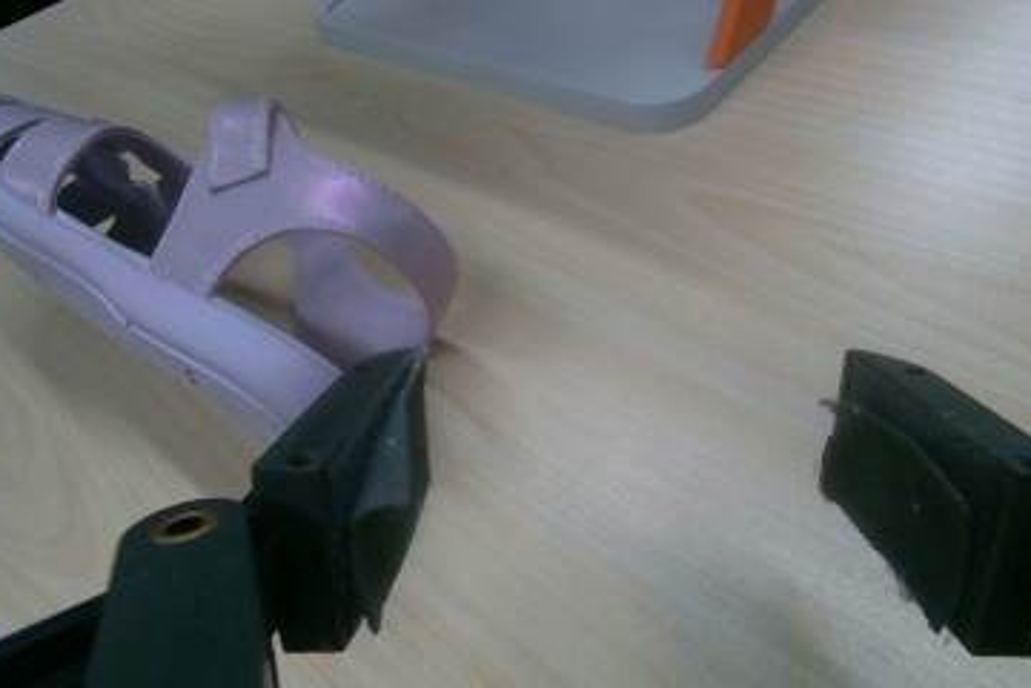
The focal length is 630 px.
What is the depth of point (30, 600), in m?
0.154
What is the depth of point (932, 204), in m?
0.184
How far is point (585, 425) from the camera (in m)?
0.158
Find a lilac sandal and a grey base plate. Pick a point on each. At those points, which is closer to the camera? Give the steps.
Lilac sandal: pixel (93, 250), depth: about 14.2 cm
Grey base plate: pixel (599, 58), depth: about 25.2 cm
Comparison: 14.2 < 25.2
Closer: lilac sandal
